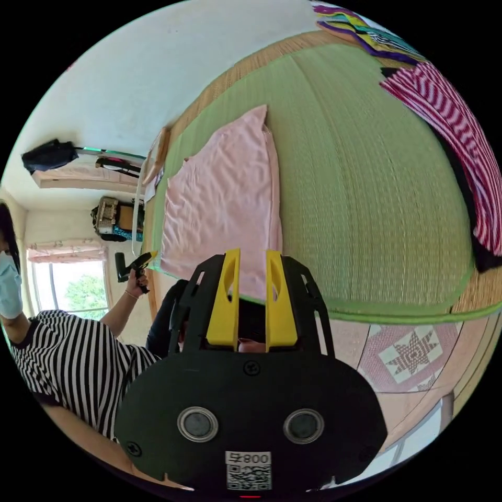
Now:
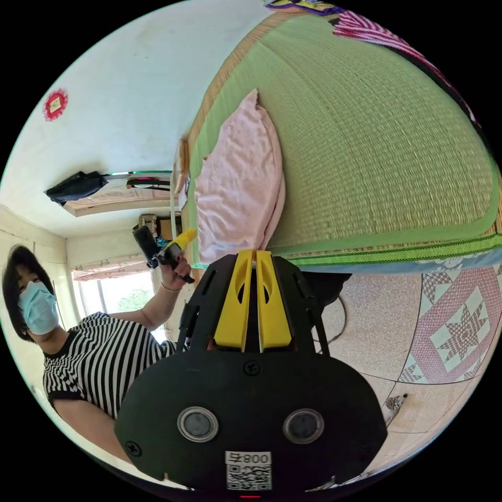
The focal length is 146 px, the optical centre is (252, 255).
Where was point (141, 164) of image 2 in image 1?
[116, 143]
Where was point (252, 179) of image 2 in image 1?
[241, 205]
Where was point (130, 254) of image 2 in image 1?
[85, 238]
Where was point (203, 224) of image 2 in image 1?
[169, 230]
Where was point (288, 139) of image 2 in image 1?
[289, 180]
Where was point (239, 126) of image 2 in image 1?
[235, 140]
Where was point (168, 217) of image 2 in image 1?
[129, 205]
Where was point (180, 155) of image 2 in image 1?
[159, 145]
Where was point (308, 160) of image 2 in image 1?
[305, 213]
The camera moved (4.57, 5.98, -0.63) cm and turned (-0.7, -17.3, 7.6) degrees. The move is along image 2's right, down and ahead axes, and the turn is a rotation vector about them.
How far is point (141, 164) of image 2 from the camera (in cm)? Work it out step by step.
Same point in image 1: (116, 143)
Lens distortion: too large to triangulate
Depth by eye ≈ 95.3 cm
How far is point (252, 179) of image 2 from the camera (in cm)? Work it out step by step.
Same point in image 1: (241, 205)
Lens distortion: too large to triangulate
Depth by eye ≈ 28.9 cm
